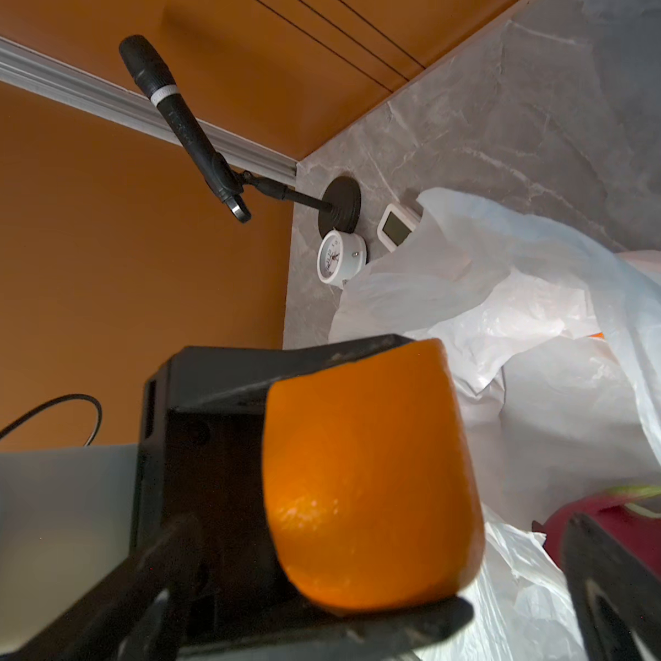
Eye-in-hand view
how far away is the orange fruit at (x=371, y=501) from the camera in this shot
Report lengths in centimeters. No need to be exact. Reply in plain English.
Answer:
The orange fruit at (x=371, y=501) is at a depth of 8 cm.
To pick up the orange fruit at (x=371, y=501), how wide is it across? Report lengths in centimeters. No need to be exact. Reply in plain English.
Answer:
The true width of the orange fruit at (x=371, y=501) is 5 cm.
